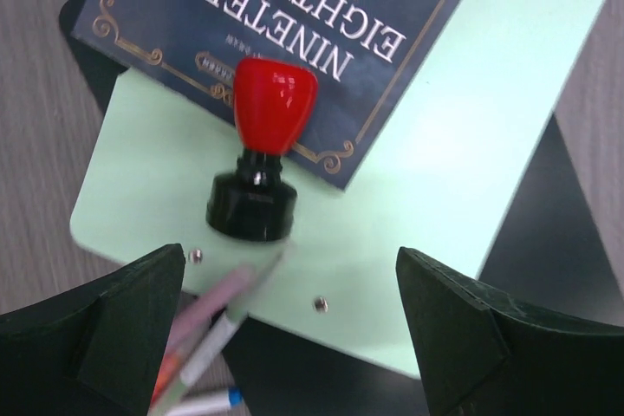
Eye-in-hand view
**Put a dot at the midpoint of the dark blue book at <363, 41> and the pink marker at <240, 277>: is the pink marker at <240, 277> to the dot's left or right?**
Left

**Suppose the picture is mirrored top-to-bottom. Is the dark blue book at <363, 41> then to the right or left of the pink marker at <240, 277>?**
Right

